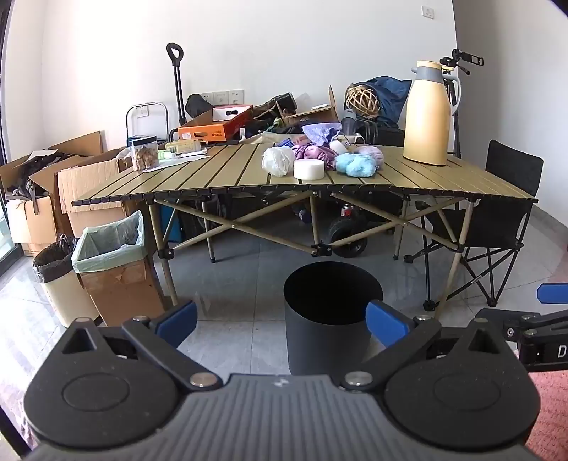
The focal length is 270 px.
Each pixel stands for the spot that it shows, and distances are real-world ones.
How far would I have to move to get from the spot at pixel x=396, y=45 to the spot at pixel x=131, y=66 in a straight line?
About 1603 mm
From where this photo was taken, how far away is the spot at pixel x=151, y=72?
About 1212 mm
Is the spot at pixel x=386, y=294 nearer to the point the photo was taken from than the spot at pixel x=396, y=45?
Yes
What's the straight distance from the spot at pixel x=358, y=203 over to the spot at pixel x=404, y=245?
About 795 mm
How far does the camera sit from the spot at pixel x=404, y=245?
About 1208 mm
